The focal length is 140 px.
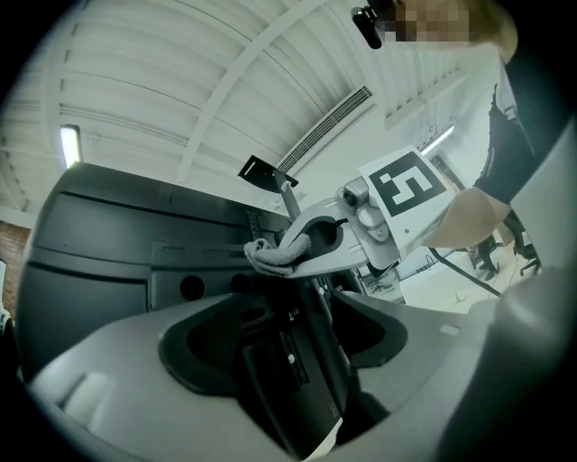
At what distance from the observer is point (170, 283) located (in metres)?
0.121

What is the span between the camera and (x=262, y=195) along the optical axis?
7.206 ft

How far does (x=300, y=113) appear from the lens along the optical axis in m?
1.221

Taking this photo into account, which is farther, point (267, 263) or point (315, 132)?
point (315, 132)

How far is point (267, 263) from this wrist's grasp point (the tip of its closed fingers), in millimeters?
42

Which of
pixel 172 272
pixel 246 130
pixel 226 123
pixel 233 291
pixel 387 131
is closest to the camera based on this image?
pixel 172 272

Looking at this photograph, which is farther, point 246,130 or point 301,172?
point 301,172

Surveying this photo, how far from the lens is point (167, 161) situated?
1.121 m

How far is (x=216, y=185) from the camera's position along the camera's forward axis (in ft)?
5.567

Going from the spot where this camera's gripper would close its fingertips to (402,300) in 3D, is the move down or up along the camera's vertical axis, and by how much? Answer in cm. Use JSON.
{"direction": "down", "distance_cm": 180.2}

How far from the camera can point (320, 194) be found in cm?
274.7

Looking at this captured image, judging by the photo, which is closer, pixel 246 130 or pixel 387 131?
pixel 246 130

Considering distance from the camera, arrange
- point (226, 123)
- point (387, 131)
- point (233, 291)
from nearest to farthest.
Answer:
point (233, 291), point (226, 123), point (387, 131)

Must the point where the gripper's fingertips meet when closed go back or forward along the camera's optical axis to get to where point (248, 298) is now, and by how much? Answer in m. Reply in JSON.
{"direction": "forward", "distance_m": 0.070}

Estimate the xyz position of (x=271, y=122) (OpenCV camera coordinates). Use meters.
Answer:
(-0.170, -1.122, 1.230)

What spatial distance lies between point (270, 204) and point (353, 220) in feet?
6.437

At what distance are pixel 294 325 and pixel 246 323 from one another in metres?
0.115

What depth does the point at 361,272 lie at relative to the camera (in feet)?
10.943

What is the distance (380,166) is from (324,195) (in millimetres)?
2869

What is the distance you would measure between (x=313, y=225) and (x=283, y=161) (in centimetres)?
152.7

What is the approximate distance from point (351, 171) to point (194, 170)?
2.603 metres

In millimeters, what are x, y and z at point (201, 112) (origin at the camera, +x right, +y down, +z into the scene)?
(-784, -1052, 890)

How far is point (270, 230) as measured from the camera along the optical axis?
440 millimetres

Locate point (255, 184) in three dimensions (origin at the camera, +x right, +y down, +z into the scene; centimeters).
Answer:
(-13.8, -18.7, 56.2)

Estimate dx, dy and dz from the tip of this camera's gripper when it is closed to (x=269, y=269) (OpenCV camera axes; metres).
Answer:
(-0.027, -0.011, 0.025)

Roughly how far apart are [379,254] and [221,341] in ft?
0.472

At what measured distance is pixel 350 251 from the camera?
0.133 meters
